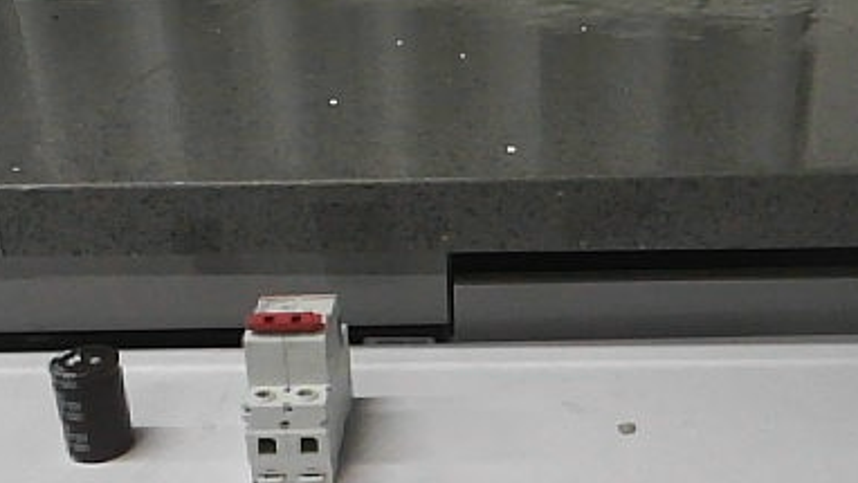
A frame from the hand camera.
Q: How much does the black cylinder near <86, 374> measure along its longest side? A rough figure will do.
A: Probably 5 centimeters.
